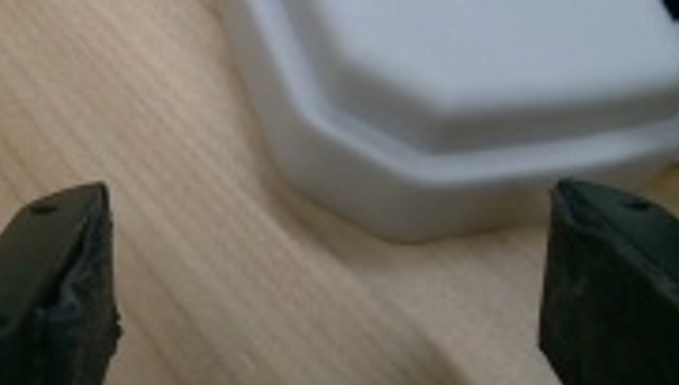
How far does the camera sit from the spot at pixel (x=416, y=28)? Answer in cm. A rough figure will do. Around 11 cm.
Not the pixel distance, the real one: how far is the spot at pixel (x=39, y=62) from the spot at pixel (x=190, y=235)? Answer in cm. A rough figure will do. Somewhere around 4 cm.
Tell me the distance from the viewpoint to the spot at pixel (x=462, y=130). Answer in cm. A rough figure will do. I'd estimate 11 cm.
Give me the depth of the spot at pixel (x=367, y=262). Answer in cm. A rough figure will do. About 13 cm.
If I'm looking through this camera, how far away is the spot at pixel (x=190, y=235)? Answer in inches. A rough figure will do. Roughly 5 in from the viewpoint.
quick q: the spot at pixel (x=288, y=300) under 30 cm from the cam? Yes
